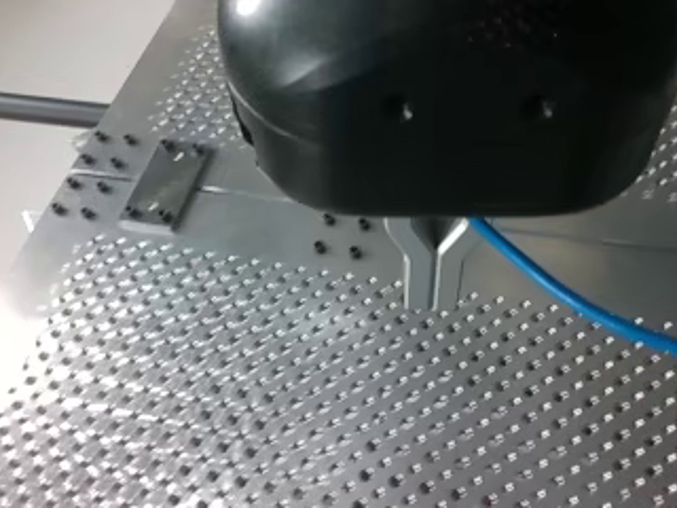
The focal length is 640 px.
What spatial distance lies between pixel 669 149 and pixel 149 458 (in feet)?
1.597

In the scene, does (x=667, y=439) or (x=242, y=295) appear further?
(x=242, y=295)

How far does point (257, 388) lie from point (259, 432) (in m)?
0.034

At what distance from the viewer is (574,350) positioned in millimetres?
451

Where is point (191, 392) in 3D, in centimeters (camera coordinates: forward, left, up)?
(47.1, 10.6, -10.0)

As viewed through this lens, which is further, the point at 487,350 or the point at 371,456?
the point at 487,350

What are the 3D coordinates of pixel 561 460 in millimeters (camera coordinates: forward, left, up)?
(408, -145, -135)

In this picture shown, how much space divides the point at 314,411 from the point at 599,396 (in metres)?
0.198

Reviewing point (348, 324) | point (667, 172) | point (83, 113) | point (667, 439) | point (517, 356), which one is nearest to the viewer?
point (667, 439)

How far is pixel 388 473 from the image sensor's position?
0.418 meters

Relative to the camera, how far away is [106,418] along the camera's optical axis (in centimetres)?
46.7

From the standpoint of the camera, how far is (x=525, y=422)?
0.431 m

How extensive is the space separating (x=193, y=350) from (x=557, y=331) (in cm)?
27.1

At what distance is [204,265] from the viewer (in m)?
0.536

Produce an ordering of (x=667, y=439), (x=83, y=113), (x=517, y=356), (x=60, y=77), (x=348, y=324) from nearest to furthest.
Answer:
(x=667, y=439) < (x=517, y=356) < (x=348, y=324) < (x=83, y=113) < (x=60, y=77)

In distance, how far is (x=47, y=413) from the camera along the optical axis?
0.475 meters

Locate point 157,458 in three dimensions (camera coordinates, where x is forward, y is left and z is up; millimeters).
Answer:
(445, 123, -139)

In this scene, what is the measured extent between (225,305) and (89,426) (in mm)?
127

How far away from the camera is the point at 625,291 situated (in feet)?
1.552

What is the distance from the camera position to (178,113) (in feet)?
2.119

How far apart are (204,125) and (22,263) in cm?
20.2

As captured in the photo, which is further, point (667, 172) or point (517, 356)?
point (667, 172)

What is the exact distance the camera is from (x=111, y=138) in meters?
0.633
